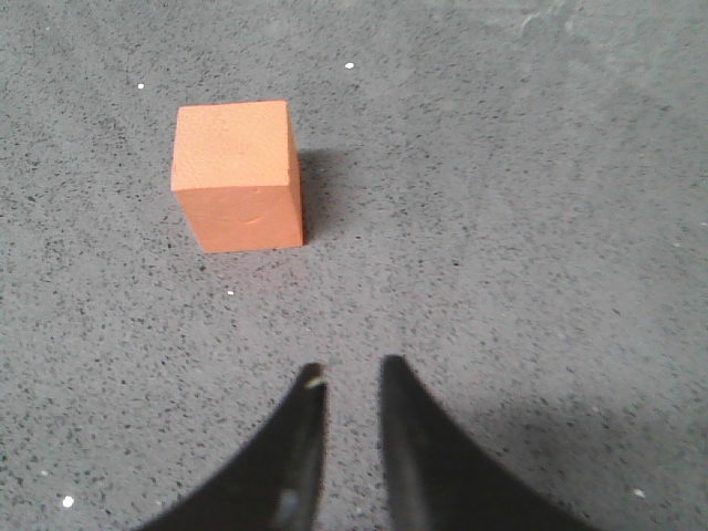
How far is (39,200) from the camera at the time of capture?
13.63 inches

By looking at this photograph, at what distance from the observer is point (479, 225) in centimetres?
33.2

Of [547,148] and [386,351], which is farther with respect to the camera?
[547,148]

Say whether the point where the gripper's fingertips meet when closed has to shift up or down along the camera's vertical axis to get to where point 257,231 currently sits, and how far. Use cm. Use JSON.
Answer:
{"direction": "up", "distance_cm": 4.4}

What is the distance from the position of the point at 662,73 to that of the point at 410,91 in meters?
0.182

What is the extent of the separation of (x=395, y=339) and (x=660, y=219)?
180mm

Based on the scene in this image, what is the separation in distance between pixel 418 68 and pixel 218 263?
0.688ft

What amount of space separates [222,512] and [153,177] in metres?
0.323

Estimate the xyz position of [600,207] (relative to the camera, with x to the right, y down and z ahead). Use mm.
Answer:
(153, -28, 337)

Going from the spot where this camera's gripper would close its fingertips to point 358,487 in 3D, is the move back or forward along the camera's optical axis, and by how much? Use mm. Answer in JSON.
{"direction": "forward", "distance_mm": 141}

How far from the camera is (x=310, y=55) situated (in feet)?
1.359

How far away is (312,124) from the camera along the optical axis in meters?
0.377

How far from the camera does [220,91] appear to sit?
15.58 inches

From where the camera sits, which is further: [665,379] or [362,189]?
[362,189]

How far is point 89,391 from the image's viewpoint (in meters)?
0.283

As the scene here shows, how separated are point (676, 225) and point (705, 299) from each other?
0.049m

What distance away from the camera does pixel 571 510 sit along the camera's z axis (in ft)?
0.823

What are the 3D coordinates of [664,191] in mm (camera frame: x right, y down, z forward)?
(195, -38, 342)

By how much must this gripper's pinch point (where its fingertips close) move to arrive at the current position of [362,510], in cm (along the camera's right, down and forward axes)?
(0.2, 8.7, 13.6)

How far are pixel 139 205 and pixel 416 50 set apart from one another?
232 millimetres

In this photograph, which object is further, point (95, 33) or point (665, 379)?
point (95, 33)

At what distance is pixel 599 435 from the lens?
0.267 meters

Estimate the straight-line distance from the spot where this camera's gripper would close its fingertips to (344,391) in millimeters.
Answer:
169

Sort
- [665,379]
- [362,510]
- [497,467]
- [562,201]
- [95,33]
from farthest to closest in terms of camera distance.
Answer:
[95,33], [562,201], [665,379], [362,510], [497,467]

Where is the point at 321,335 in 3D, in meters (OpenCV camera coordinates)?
(-0.016, 0.045, 0.297)

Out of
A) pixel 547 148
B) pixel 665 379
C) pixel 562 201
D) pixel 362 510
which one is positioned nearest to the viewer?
pixel 362 510

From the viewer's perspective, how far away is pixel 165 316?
0.304m
